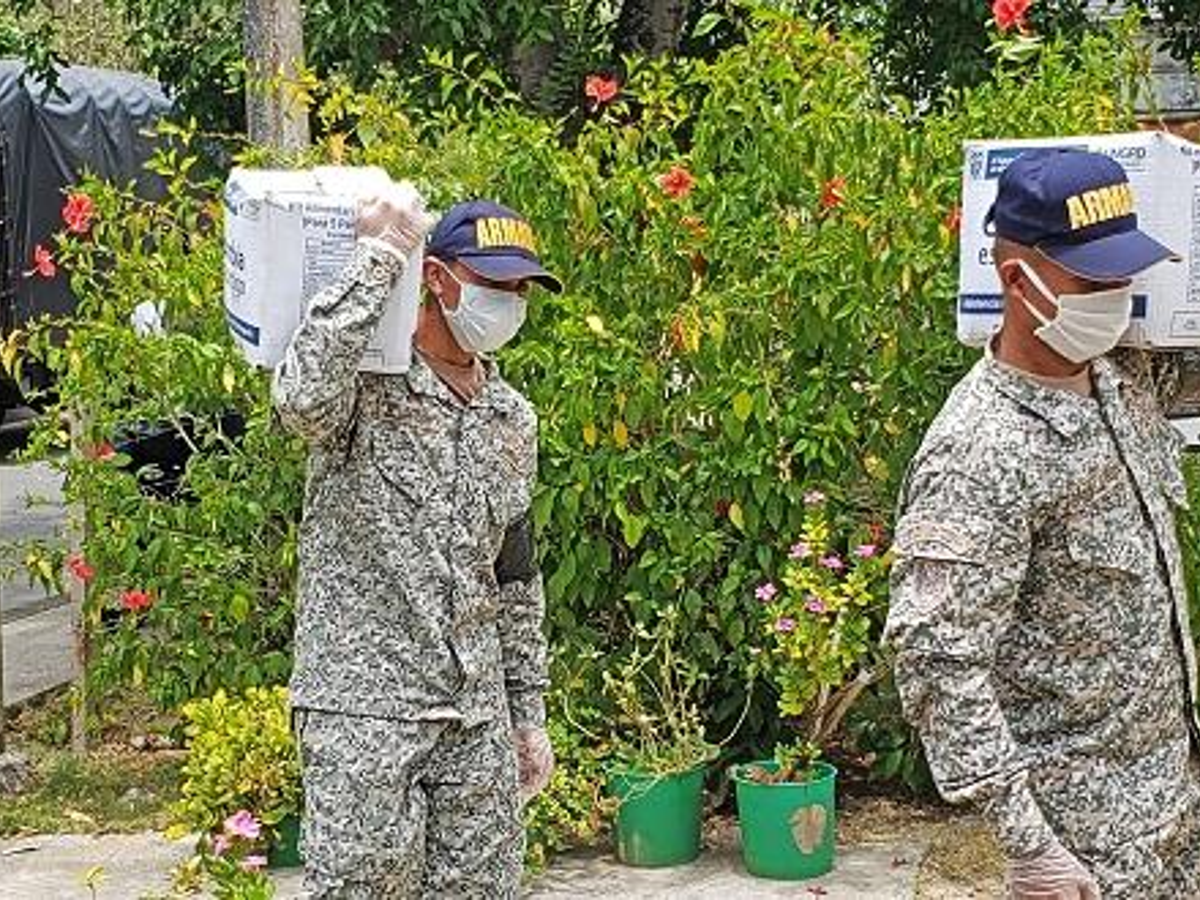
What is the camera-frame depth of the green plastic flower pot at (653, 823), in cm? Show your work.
Edge pixels: (658, 774), (658, 867)
Actual size across the line of sight ≈ 23.7 cm
Apparent size = 867 − 774 = 93 px
Focal length ≈ 2310 px
Distance = focal length × actual size ÷ apparent size = 2310 × 23.7 ÷ 93 = 588.7 cm
